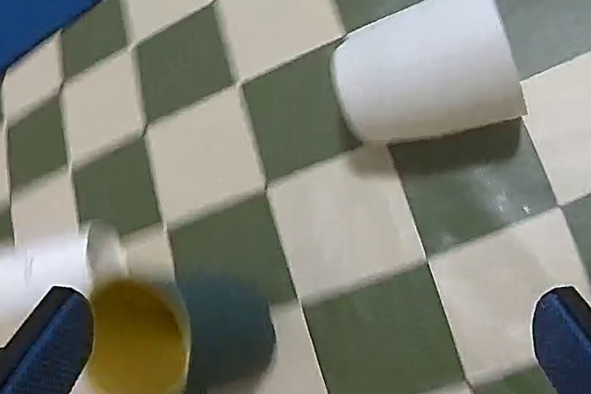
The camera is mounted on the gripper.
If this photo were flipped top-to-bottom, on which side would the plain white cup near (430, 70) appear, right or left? Right
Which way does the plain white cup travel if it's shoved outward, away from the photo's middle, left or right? Right
